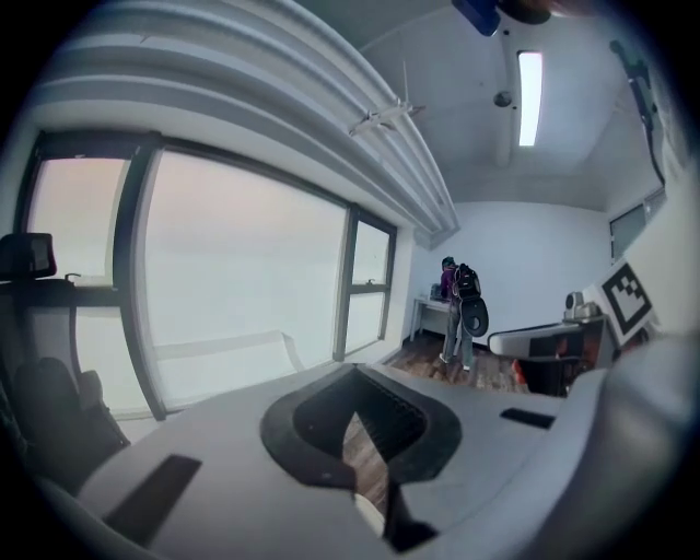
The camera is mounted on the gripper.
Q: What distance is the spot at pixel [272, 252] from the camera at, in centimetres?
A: 117.5 cm
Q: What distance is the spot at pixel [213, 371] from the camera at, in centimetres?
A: 89.1 cm
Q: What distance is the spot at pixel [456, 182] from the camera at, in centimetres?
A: 256.1 cm
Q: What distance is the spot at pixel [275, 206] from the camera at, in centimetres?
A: 112.6 cm
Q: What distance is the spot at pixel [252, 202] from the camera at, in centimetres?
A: 99.6 cm
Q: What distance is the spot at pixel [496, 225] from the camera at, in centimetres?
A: 218.8 cm
